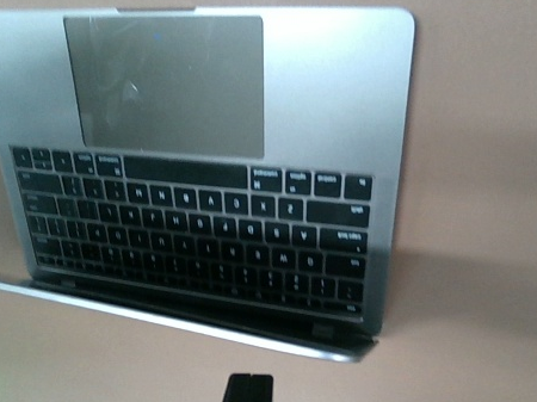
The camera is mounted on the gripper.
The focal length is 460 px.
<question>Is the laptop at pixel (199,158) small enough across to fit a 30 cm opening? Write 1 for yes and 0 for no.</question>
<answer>1</answer>
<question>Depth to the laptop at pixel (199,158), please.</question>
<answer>Close to 31.0 cm.</answer>
